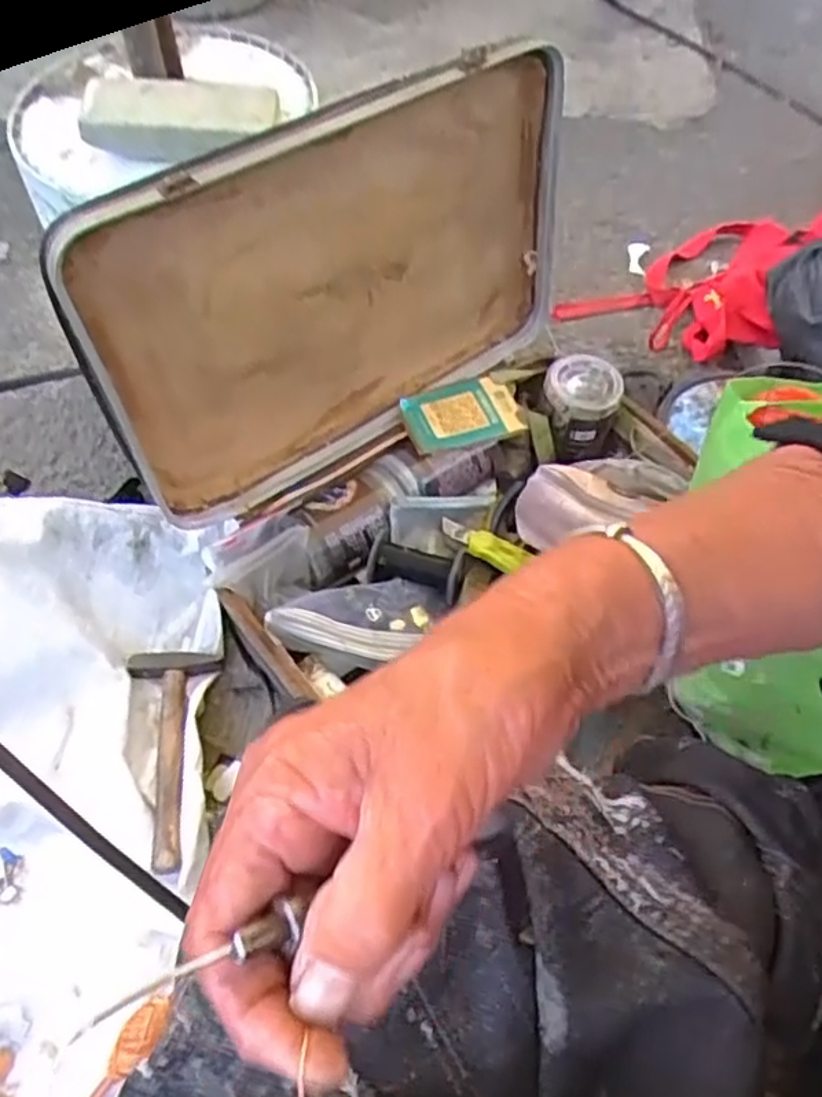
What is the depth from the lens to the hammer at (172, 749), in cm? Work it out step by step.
Opposite edges: (200, 652), (154, 873)
Real span parallel to the image plane ≈ 21.8 cm
Span in the image = √((200 - 154)² + (873 - 652)²) = 226 px
Focal length ≈ 830 px
Depth = focal length × real span / span in the image = 830 × 21.8 / 226 = 80.1 cm
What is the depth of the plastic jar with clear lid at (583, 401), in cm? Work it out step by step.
Opposite edges: (581, 353), (581, 460)
Real span parallel to the image plane ≈ 11.8 cm
Span in the image = 460 - 353 = 107 px
Depth = focal length × real span / span in the image = 830 × 11.8 / 107 = 91.5 cm
